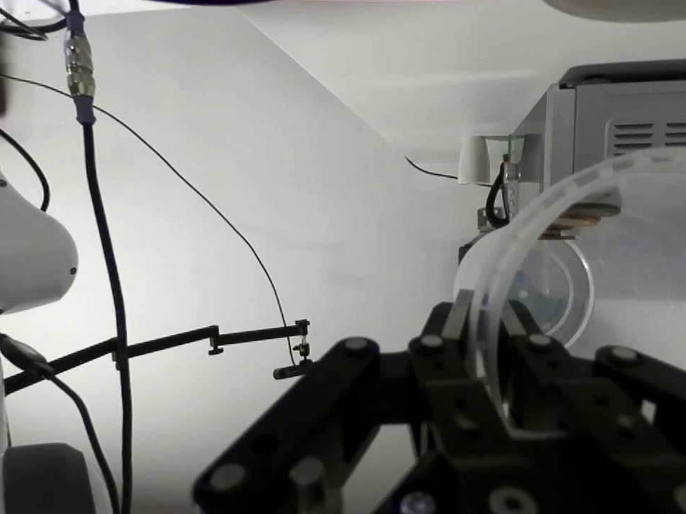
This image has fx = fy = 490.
[request] Is the spot at pixel <567, 141> nearer the camera than the spot at pixel <299, 104> is?
[reply] yes
[request] Distance of the spot at pixel <220, 402> from the lens?
[reply] 2.06 m
[request] Camera-wise, the spot at pixel <234, 460> or the spot at pixel <232, 246>, which is closer?
[reply] the spot at pixel <234, 460>
